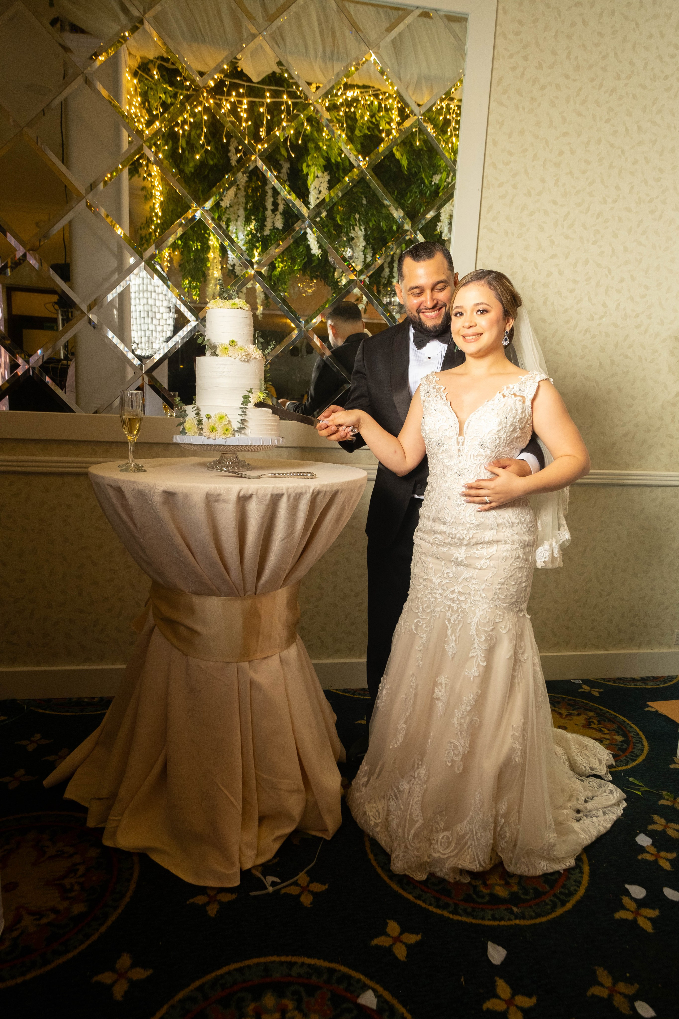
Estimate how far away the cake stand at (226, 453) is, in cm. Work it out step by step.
Opposite edges: (173, 441), (283, 443)
True size ≈ 34.2 cm
Size in the image = √((283 - 173)² + (443 - 441)²) = 110 px
Focal length ≈ 650 px
Distance = focal length · true size / size in the image = 650 · 34.2 / 110 = 202.1 cm
